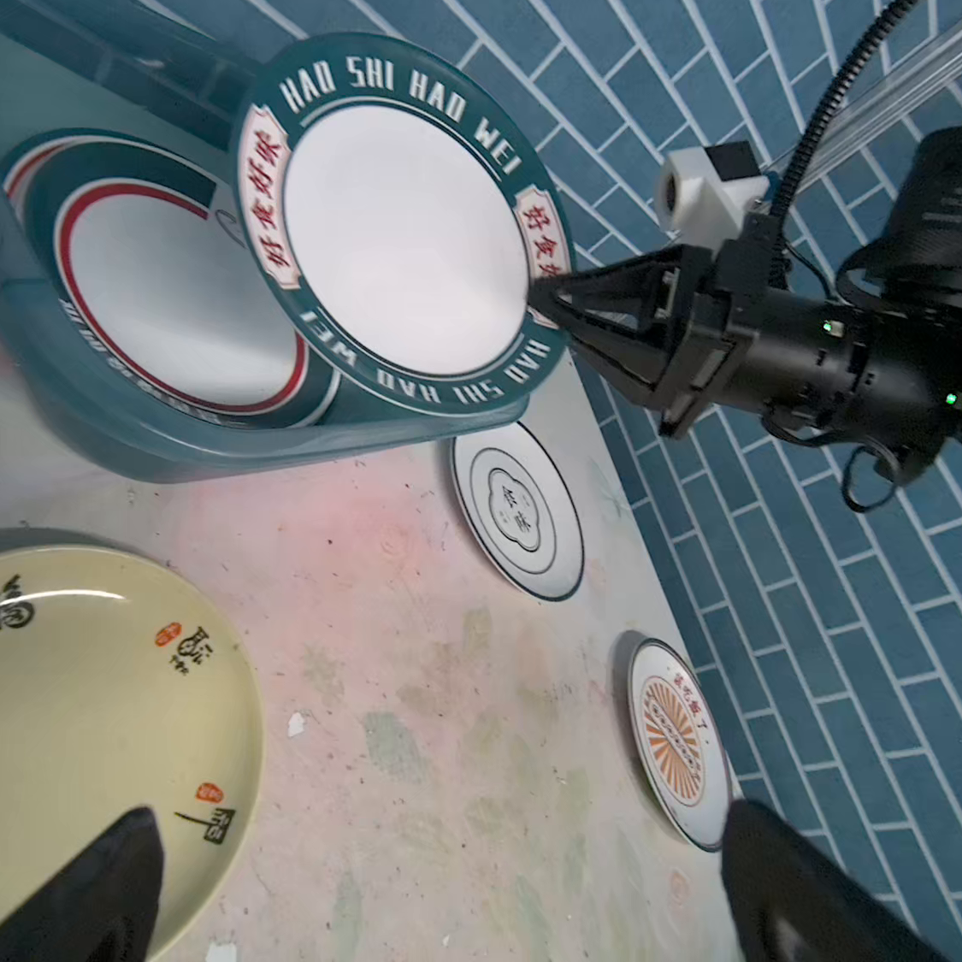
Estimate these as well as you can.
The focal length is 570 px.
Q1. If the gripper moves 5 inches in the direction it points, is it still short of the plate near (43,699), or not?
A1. No

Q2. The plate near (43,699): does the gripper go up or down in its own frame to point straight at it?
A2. You'd move down.

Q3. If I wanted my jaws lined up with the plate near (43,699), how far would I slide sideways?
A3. Roughly 15.7 centimetres left for the plate near (43,699).

